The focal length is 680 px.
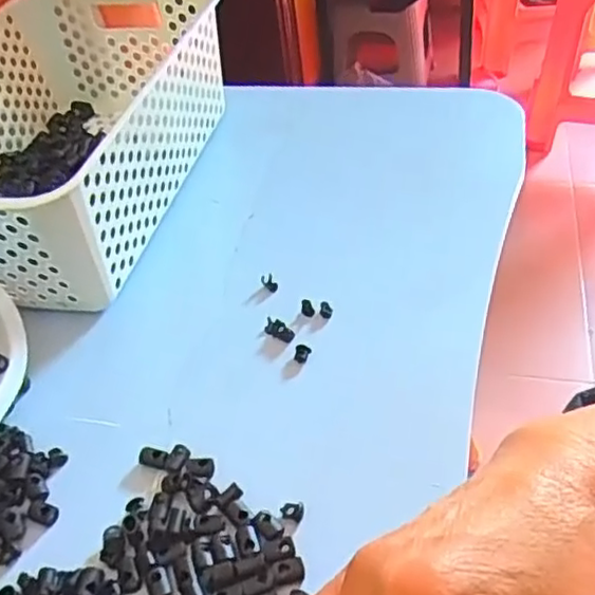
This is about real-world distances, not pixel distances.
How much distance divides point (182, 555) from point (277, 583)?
4.9 cm

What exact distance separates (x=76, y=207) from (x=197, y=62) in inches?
7.81

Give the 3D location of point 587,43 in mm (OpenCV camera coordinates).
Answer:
(730, -641, 1677)

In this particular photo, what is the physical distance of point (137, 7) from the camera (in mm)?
600

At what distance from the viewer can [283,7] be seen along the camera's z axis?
163.9 centimetres

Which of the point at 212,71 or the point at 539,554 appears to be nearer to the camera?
the point at 539,554

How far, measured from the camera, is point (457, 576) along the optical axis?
0.199 metres

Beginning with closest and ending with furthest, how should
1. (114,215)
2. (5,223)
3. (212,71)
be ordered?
(5,223)
(114,215)
(212,71)

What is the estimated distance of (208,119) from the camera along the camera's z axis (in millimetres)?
589

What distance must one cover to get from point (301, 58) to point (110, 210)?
145.0 centimetres

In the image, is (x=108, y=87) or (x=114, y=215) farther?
(x=108, y=87)

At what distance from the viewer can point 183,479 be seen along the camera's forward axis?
0.370m

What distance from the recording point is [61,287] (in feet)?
1.488

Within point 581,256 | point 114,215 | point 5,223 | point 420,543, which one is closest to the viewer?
point 420,543

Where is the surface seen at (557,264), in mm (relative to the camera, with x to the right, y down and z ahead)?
(609, -79, 1590)

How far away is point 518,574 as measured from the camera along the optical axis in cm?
20.6

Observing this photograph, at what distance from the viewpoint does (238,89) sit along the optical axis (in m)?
0.648

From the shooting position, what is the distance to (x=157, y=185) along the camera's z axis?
50.9 centimetres

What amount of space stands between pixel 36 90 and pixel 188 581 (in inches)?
18.99

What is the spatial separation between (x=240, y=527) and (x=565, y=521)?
17.7cm

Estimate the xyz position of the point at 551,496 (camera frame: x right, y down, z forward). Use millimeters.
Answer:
(83, 65, 228)

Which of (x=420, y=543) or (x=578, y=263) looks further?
(x=578, y=263)

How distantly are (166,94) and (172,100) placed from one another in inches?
0.54
